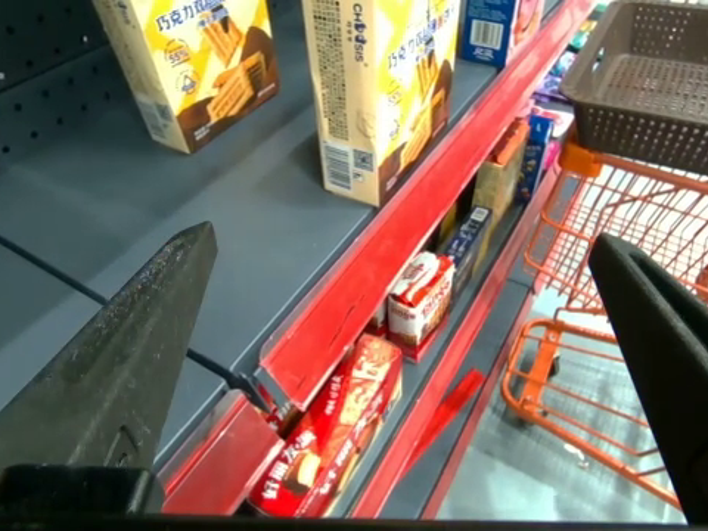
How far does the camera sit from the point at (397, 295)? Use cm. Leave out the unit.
65
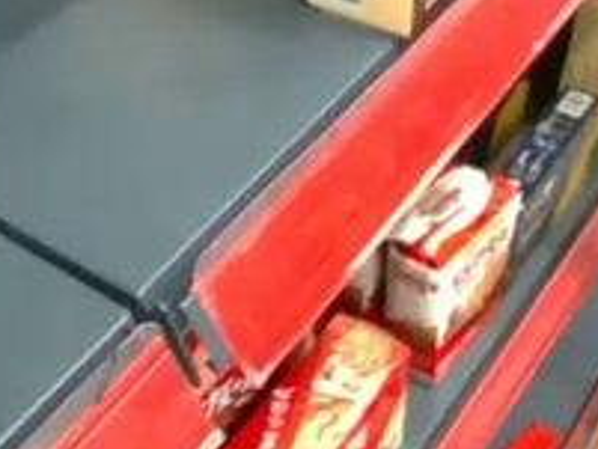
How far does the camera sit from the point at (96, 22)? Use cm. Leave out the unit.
38
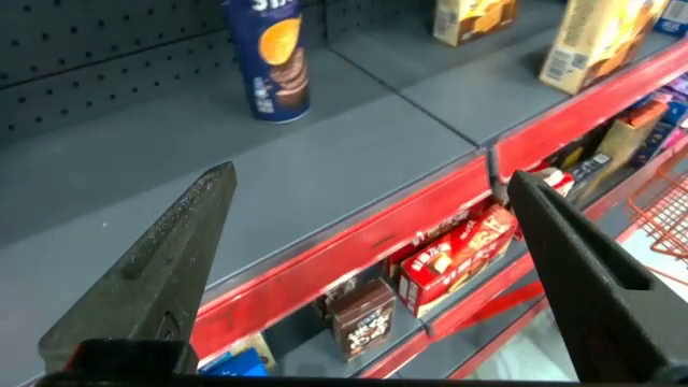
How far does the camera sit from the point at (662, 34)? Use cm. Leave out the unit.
49
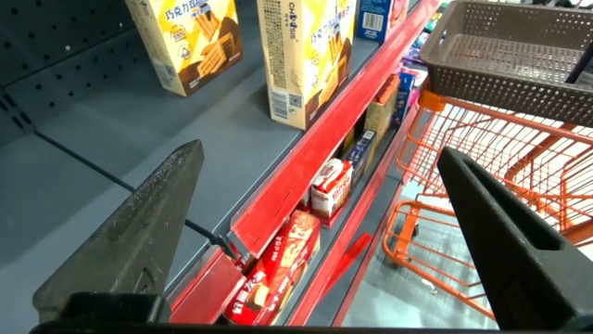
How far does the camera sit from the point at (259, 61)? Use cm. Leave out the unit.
44
